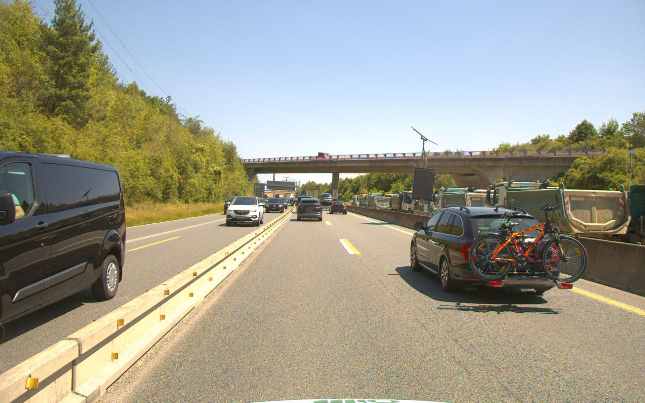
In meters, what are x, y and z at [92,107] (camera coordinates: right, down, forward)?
(-16.96, -6.20, 39.15)

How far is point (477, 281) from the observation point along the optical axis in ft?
26.9

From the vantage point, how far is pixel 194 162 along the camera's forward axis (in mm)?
66474

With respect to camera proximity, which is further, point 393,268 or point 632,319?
point 393,268

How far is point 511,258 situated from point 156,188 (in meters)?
41.3

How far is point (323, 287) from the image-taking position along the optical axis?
376 inches

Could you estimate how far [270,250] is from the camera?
53.6 feet

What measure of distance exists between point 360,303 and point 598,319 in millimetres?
3268

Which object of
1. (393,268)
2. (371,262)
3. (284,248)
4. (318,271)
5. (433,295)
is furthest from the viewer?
(284,248)

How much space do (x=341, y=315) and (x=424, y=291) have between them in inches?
95.4

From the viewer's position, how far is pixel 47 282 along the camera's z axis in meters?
5.93

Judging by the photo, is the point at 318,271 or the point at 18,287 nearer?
the point at 18,287

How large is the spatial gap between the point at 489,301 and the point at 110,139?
35412 millimetres

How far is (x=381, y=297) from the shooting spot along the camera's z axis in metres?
8.69

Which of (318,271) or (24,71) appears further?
(24,71)

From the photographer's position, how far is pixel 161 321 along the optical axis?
6.03m

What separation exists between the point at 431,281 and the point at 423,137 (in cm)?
2741

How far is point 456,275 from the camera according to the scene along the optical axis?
28.7 feet

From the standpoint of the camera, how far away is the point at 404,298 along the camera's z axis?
863 cm

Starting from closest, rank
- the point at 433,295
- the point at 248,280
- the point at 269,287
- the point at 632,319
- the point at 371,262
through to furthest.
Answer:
the point at 632,319 → the point at 433,295 → the point at 269,287 → the point at 248,280 → the point at 371,262

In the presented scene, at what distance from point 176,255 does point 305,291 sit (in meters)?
6.51

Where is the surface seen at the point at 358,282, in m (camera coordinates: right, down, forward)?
(0.59, 1.52, 10.24)

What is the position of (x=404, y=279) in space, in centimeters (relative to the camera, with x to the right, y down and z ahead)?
(147, 150, 1043)
